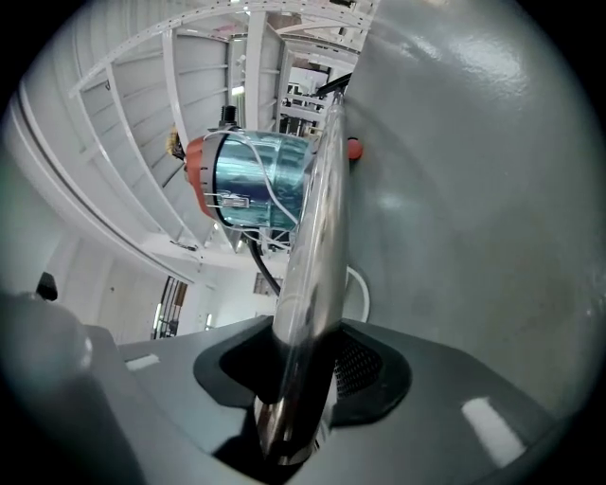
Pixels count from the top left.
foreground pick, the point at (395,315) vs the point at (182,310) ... the point at (395,315)
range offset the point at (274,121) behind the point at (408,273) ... 73 cm
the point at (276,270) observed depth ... 188 cm
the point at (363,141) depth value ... 24 cm
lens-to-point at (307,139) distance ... 33 cm
